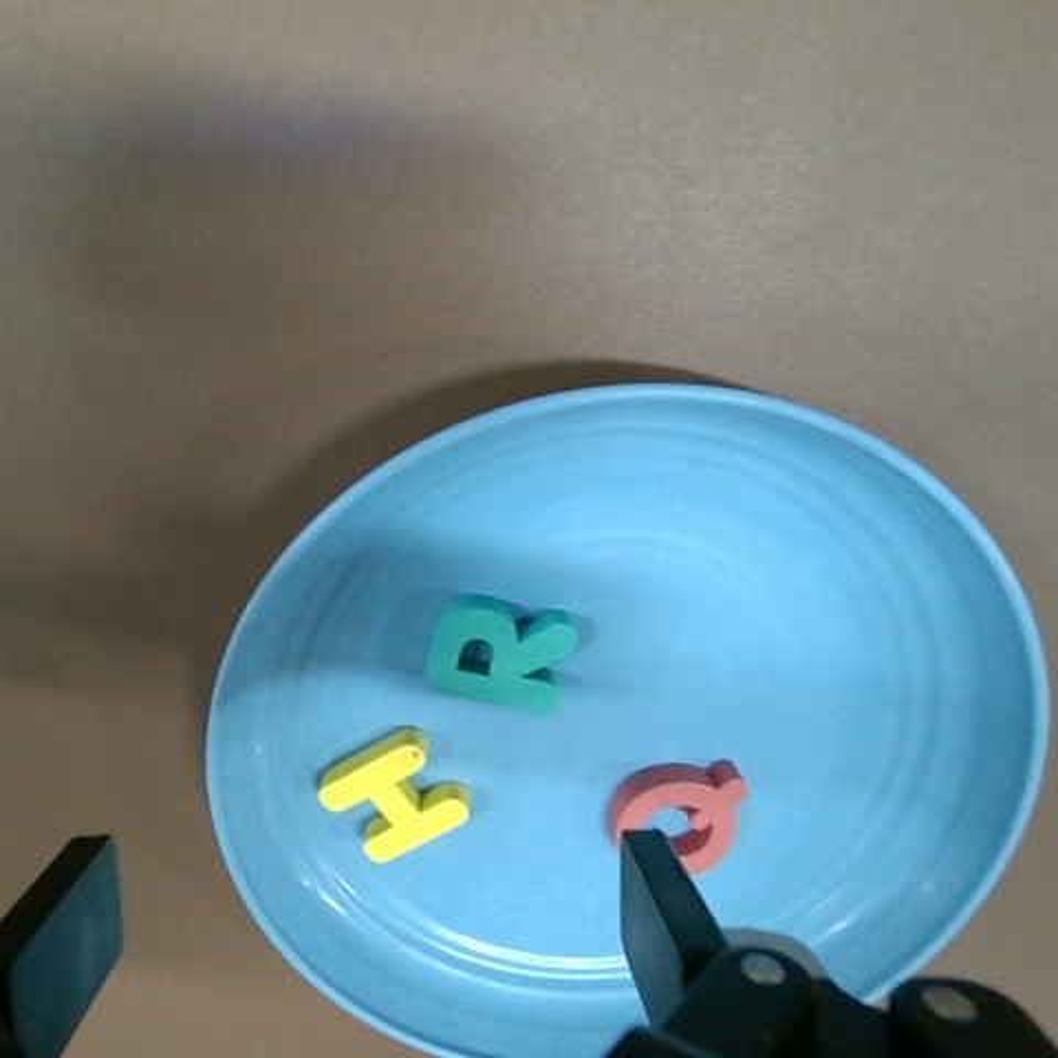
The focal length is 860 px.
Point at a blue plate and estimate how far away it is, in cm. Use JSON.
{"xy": [862, 576], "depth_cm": 20.2}
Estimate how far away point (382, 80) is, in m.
0.173
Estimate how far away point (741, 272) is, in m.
0.184
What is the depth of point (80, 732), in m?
0.229
